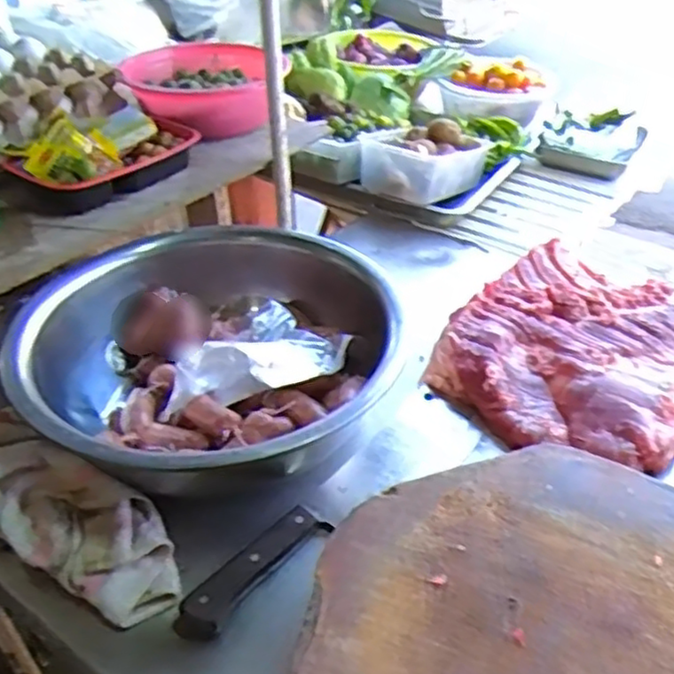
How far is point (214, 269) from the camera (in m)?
0.68
